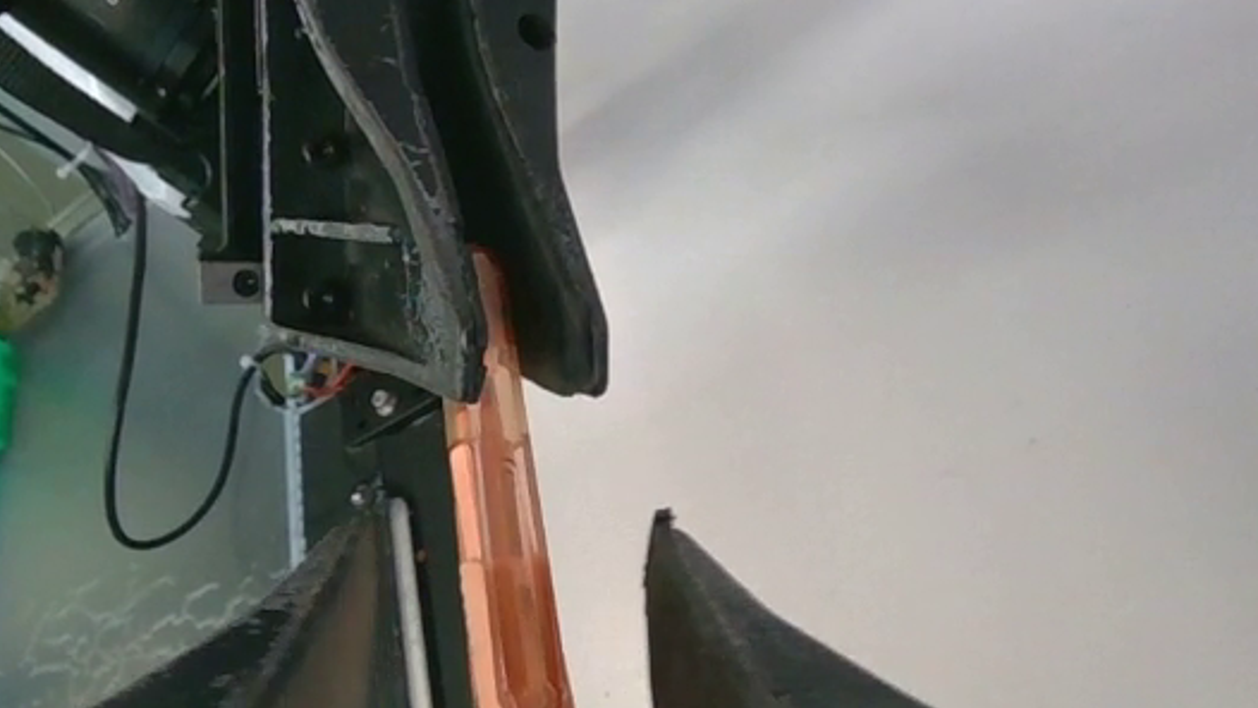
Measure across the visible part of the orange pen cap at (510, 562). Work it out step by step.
Physical span ≈ 1.5 cm
Edge pixels: (459, 571), (548, 556)
Apparent span = √((548 - 459)² + (571 - 556)²) = 90 px
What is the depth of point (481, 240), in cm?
18.6
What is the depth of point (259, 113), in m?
0.218
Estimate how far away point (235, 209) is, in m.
0.219
